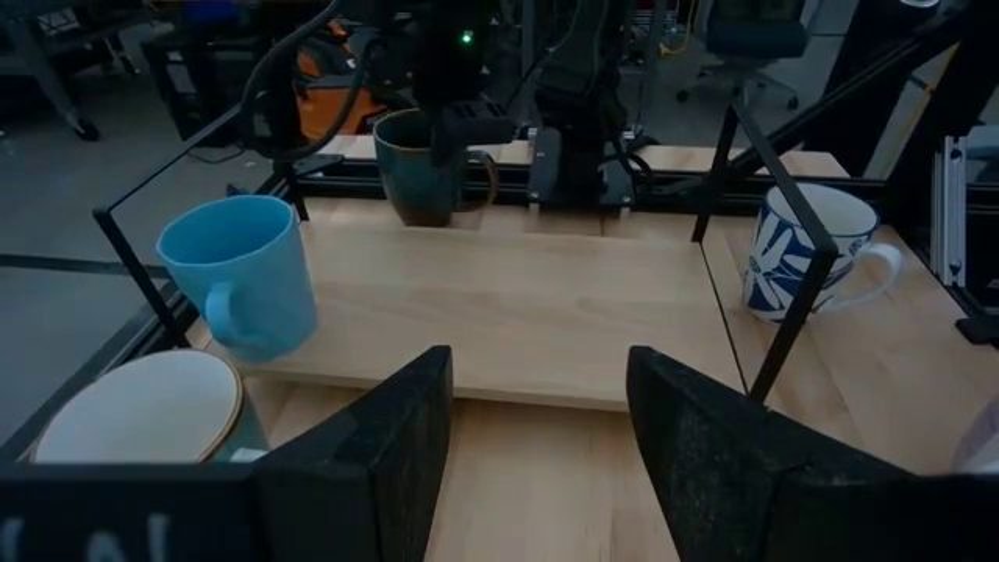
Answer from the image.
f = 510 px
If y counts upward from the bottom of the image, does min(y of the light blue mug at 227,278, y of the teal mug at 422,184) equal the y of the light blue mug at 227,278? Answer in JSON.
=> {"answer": "yes"}
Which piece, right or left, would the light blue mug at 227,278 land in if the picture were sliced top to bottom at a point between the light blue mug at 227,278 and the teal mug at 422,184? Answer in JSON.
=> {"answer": "left"}
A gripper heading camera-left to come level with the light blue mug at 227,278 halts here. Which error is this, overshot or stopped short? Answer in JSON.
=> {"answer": "stopped short"}
